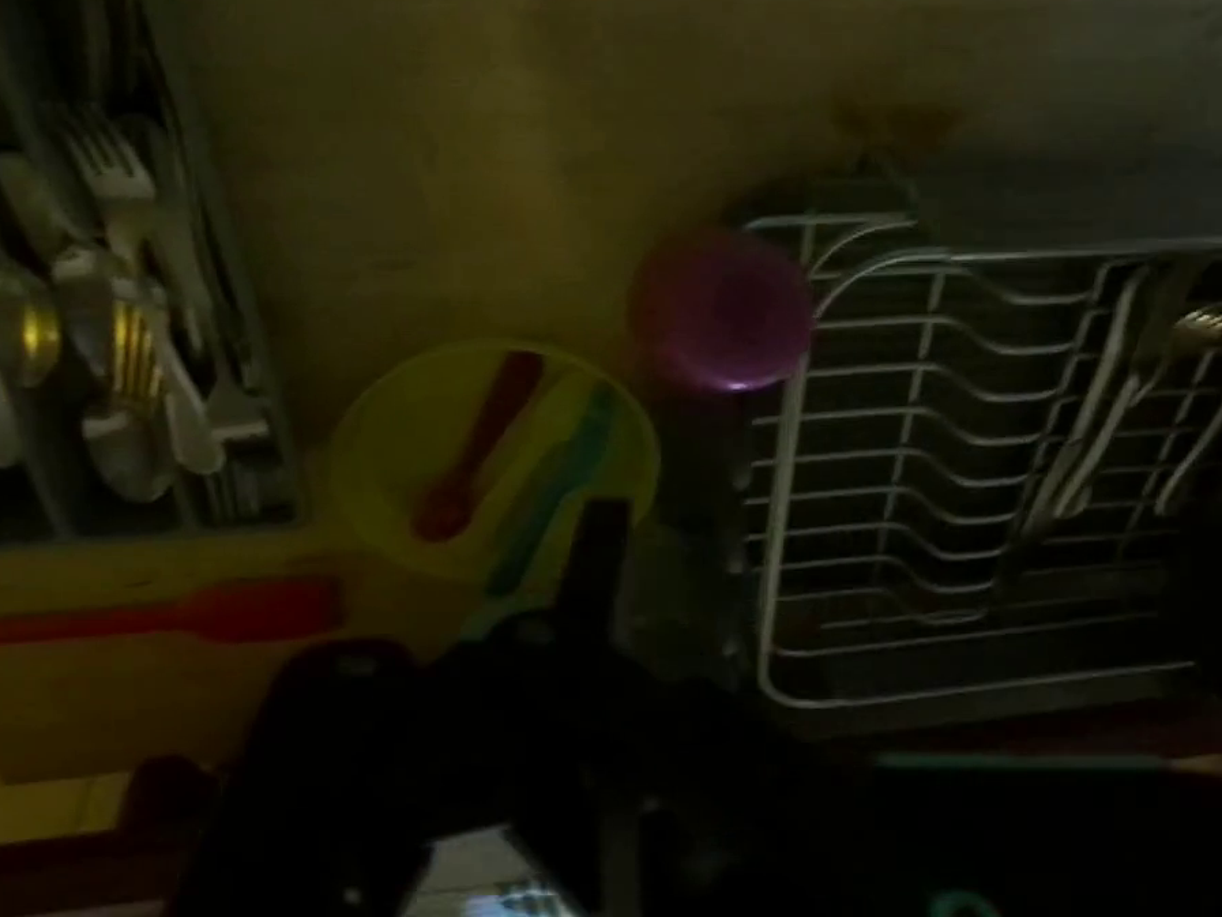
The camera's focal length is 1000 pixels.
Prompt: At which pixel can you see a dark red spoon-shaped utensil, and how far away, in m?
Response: (462, 473), 0.58 metres

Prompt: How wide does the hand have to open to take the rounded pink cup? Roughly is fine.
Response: Just about 0.08 metres.

